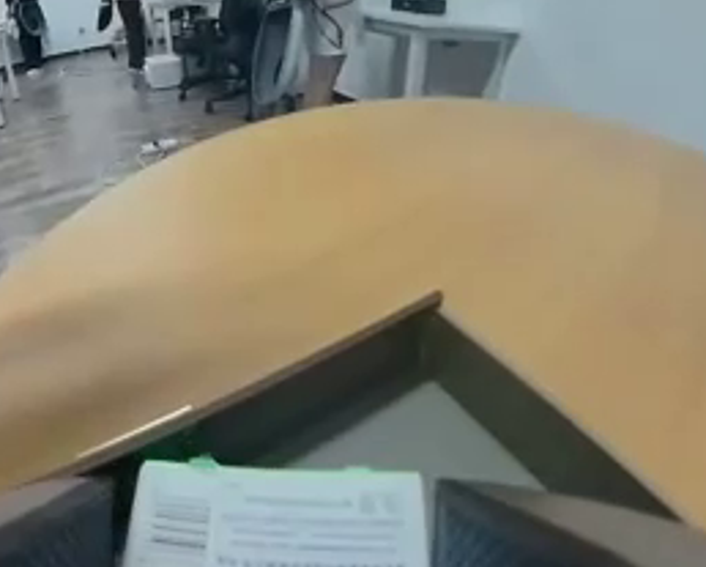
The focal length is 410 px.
Prompt: closer one? pixel x=179, y=204 / pixel x=455, y=149
1: pixel x=179, y=204
2: pixel x=455, y=149
Response: 1: pixel x=179, y=204

Prompt: Say how far pixel x=332, y=6 is from pixel x=179, y=204.
1: 317.4 centimeters
2: 159.3 centimeters
3: 224.8 centimeters
Response: 2: 159.3 centimeters

Prompt: Give me the range from the camera to pixel x=499, y=141.
1: 72.4 centimeters
2: 24.7 centimeters
3: 14.4 centimeters
4: 42.3 centimeters
Response: 4: 42.3 centimeters

Prompt: What's the extra depth of pixel x=28, y=141 beyond pixel x=622, y=223?
1: 180.0 centimeters
2: 389.0 centimeters
Response: 1: 180.0 centimeters

Prompt: distance camera pixel x=466, y=36
1: 153.0 centimeters
2: 78.6 centimeters
3: 40.4 centimeters
Response: 1: 153.0 centimeters

Prompt: What's the as-the-crow-flies distance from pixel x=466, y=36 to pixel x=455, y=149?
1: 85.9 centimeters
2: 50.0 centimeters
3: 253.4 centimeters
4: 147.5 centimeters
Response: 4: 147.5 centimeters

